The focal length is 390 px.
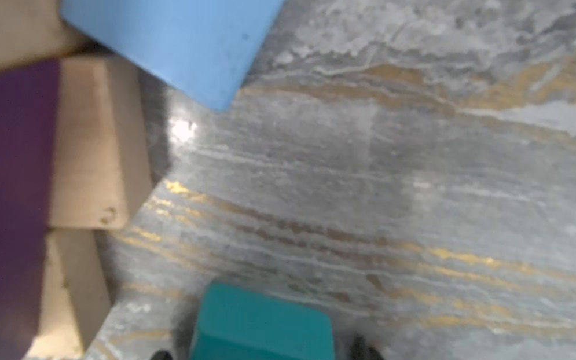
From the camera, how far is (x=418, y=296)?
89 mm

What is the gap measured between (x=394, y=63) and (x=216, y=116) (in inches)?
1.34

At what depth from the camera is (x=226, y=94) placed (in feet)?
0.20

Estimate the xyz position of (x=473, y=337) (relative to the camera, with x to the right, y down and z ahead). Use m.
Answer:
(0.041, 0.033, 0.093)

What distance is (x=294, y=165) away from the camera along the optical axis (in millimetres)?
77

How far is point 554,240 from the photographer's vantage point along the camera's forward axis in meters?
0.08

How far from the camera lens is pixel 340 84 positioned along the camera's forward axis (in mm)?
71

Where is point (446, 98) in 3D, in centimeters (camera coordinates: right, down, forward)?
(2.9, -1.4, 7.2)

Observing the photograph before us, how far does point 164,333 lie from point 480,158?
0.08 meters

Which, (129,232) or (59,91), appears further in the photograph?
(129,232)

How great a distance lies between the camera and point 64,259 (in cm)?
7.1

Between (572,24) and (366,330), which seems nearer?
(572,24)

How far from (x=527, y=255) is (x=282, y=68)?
62mm

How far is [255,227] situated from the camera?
0.08 m

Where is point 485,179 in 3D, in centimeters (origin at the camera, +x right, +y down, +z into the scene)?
(3.8, 0.0, 7.8)

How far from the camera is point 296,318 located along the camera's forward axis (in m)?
0.09

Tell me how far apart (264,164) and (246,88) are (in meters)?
0.01

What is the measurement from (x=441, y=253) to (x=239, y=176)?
0.04 meters

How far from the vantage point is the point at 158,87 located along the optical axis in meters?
0.07

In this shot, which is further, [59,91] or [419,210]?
[419,210]
